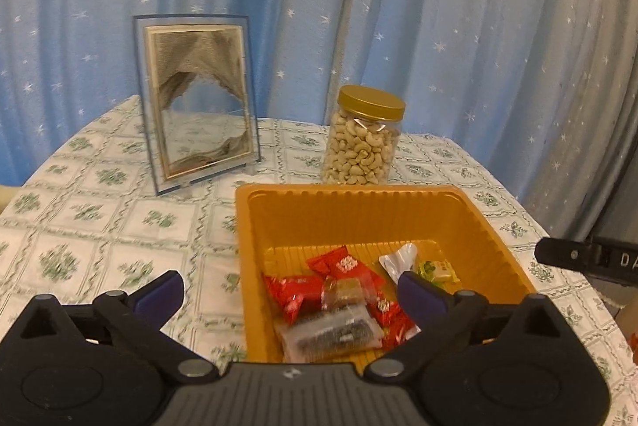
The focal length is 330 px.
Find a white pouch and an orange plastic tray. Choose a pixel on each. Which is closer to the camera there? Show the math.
White pouch: at (401, 261), depth ≈ 31.6 cm
Orange plastic tray: at (361, 220), depth ≈ 35.3 cm
Depths: 31.6 < 35.3
Answer: white pouch
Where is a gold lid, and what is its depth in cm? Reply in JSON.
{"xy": [371, 103], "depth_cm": 39.2}
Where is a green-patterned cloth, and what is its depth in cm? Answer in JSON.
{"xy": [80, 224], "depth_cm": 32.5}
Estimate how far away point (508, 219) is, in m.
0.449
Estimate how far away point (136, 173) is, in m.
0.429
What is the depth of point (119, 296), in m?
0.091
